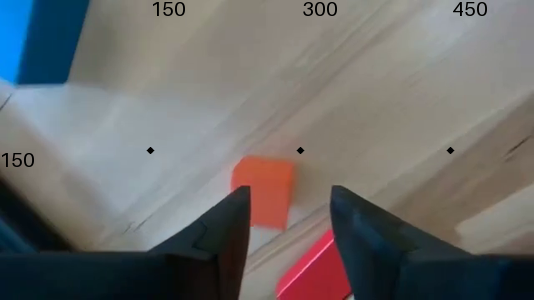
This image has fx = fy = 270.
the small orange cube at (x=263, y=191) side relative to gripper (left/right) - Left.
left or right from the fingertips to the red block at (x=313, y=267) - Right.
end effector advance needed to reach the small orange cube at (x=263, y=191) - 1.6 inches.
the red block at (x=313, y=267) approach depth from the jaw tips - 1.6 inches.
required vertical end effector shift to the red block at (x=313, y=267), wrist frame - 2.8 inches down.
